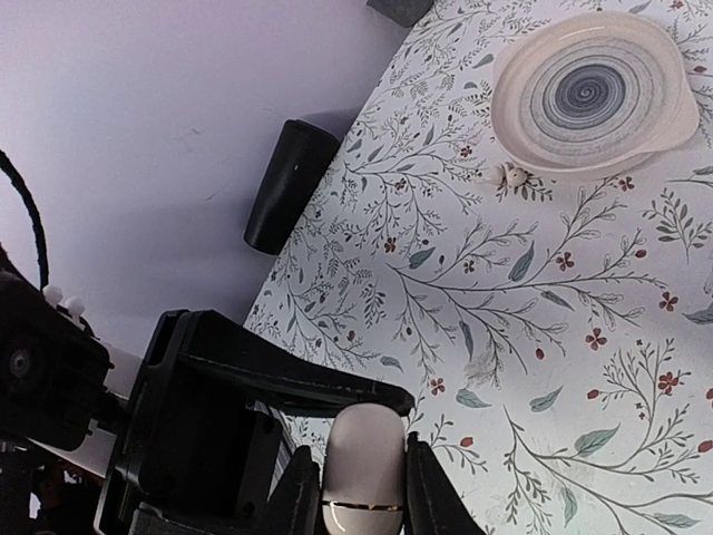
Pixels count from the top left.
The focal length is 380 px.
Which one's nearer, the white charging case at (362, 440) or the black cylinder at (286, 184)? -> The white charging case, I think.
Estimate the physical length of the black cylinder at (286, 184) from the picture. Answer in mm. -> Around 213 mm, longest side.
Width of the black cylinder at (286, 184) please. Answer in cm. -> Best guess: 7.8 cm.
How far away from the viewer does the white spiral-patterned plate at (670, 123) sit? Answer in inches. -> The depth is 7.6 in.
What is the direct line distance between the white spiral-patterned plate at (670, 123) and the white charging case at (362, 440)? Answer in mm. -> Somewhere around 285 mm.
